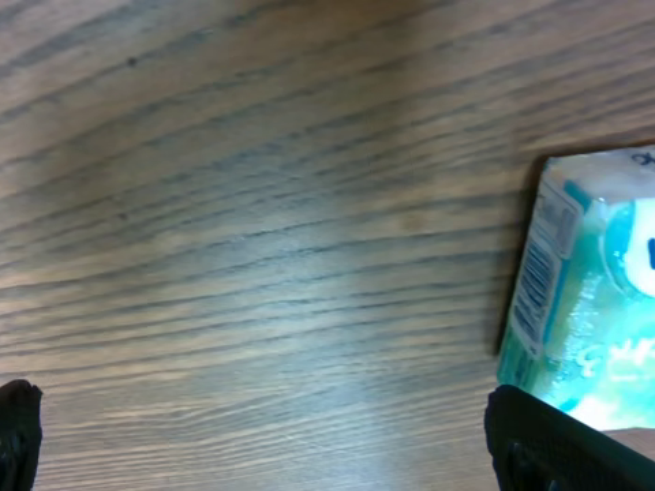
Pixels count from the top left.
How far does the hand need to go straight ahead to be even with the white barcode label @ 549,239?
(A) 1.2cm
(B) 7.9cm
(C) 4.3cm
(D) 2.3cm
D
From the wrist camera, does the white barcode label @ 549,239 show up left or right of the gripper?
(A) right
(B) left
A
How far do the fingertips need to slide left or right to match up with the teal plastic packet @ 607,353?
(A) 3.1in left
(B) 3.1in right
B
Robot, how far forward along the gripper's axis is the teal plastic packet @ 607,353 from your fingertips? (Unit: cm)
1.2cm
